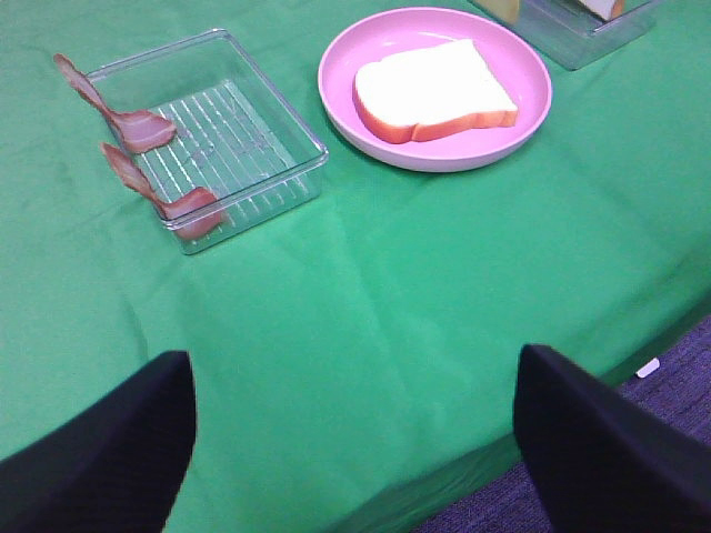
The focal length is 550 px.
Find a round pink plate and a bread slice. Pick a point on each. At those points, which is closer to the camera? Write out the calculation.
Round pink plate: at (383, 33), depth ≈ 55.3 cm
Bread slice: at (438, 91), depth ≈ 49.3 cm
Depths: 49.3 < 55.3
Closer: bread slice
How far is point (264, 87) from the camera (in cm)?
46.6
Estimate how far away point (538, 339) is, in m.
0.383
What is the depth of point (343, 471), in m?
0.330
